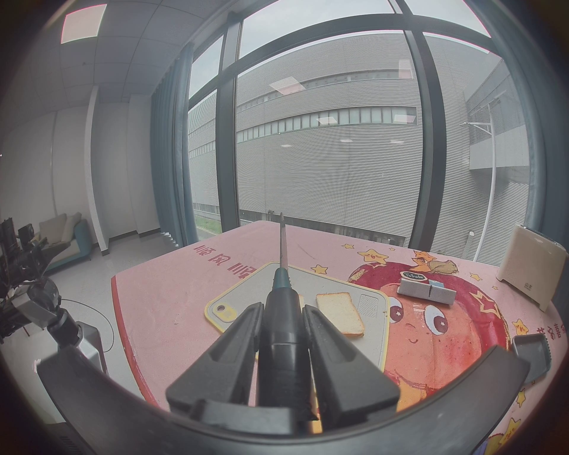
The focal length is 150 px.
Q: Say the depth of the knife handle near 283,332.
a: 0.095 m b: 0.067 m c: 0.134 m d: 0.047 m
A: b
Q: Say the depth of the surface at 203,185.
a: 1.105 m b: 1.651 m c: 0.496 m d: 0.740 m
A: b
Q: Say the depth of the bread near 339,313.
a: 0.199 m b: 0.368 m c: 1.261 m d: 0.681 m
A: a
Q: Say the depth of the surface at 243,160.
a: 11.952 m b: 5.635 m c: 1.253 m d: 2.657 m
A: c
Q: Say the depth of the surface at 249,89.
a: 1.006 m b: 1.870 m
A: a
